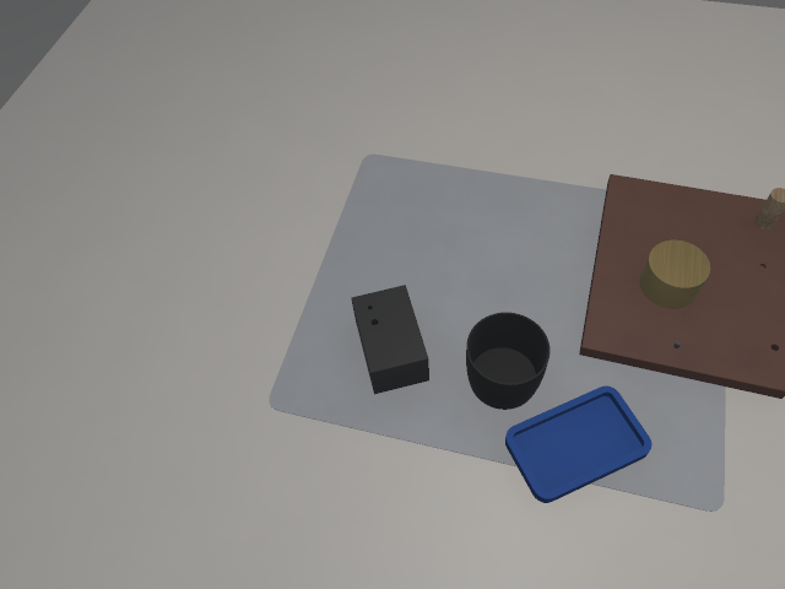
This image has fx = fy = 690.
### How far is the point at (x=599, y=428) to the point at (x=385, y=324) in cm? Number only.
20

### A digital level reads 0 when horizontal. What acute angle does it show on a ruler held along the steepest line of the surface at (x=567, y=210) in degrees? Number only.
0

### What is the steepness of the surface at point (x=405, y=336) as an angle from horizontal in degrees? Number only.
0

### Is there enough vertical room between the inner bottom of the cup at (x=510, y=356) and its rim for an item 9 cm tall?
No

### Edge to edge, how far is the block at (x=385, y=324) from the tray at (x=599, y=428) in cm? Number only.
8

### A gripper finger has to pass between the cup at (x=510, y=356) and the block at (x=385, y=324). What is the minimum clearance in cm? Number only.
3

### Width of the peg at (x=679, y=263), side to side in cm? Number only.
5

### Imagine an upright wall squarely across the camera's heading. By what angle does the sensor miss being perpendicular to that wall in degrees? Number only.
34

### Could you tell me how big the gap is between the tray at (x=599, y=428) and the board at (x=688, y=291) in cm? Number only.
3

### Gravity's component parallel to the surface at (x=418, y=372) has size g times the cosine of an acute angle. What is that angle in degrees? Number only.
0

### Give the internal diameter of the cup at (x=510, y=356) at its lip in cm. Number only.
6

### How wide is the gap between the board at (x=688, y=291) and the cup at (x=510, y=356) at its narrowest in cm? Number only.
4

